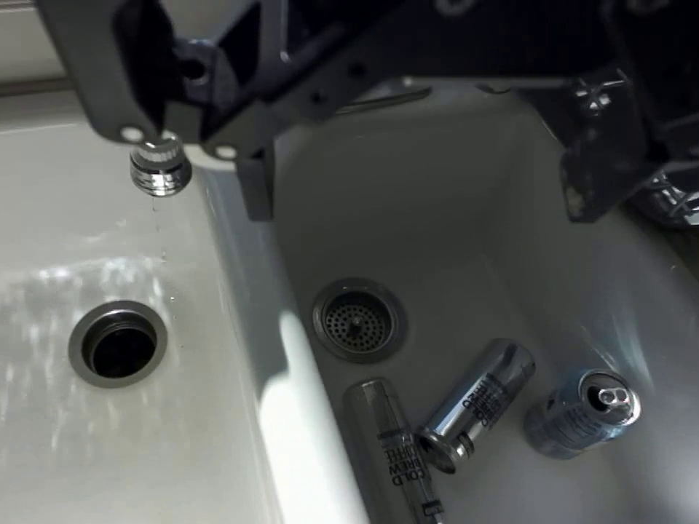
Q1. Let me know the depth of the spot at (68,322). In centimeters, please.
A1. around 40.6 cm

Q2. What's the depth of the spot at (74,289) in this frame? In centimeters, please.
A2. around 41.9 cm

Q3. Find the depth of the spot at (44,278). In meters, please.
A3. around 0.418 m

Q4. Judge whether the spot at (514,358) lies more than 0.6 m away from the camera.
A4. no

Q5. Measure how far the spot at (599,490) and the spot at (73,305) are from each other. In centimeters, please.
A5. around 44.4 cm

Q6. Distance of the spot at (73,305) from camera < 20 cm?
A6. no

